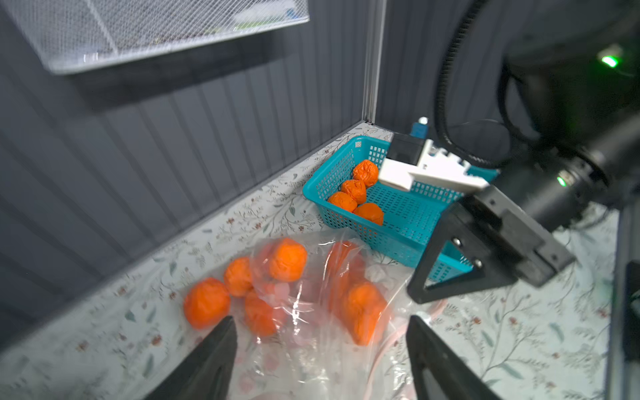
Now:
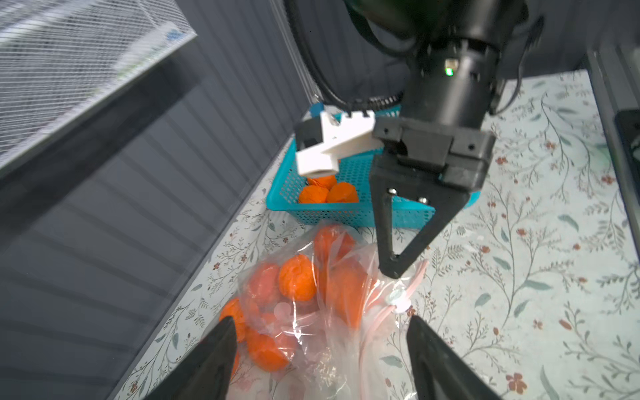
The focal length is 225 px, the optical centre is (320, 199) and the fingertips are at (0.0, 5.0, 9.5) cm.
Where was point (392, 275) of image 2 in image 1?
[417, 300]
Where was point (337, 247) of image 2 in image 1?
[352, 256]
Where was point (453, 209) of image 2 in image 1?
[496, 283]
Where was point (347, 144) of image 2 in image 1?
[432, 179]
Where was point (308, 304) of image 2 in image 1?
[308, 293]
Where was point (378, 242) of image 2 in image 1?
[418, 271]
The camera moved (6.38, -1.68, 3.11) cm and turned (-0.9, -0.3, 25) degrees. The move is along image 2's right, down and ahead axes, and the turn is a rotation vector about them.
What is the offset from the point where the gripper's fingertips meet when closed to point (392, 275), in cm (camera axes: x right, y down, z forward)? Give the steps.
In image 1: (417, 300)
Lens distortion: small
With the camera's turn undone = (417, 300) rotated by (0.9, 0.3, -25) degrees = (451, 246)
Shift in x = 451 - 392 = 59 px
Pixels from centre = 451 - 320 = 131 px
Depth = (focal length * move right - pixels from centre * move ahead) / shift = (225 * 6.38 - 131 * 3.11) / 59 = (1435.5 - 407.41) / 59 = 1028.09 / 59 = 17.4 cm
Right of the camera ≈ 5.6 cm
Down from the camera ≈ 5.5 cm
Offset = (right, down, depth) - fingertips = (5.6, 5.5, 17.4) - (0.0, 5.0, 9.5) = (5.6, 0.5, 7.9) cm
Between the fingers? no
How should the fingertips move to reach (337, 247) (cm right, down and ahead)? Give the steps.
In image 1: (352, 256)
Lens distortion: small
With the camera's turn undone = (352, 256) rotated by (0.9, 0.3, -25) degrees = (373, 233)
Shift in x = 373 - 337 = 36 px
Pixels from centre = 373 - 320 = 53 px
Depth = (focal length * move right - pixels from centre * move ahead) / shift = (225 * 6.38 - 53 * 3.11) / 36 = (1435.5 - 164.83) / 36 = 1270.67 / 36 = 35.3 cm
Right of the camera ≈ 2.8 cm
Down from the camera ≈ 7.0 cm
Offset = (right, down, depth) - fingertips = (2.8, 7.0, 35.3) - (0.0, 5.0, 9.5) = (2.8, 2.0, 25.8) cm
Between the fingers? no
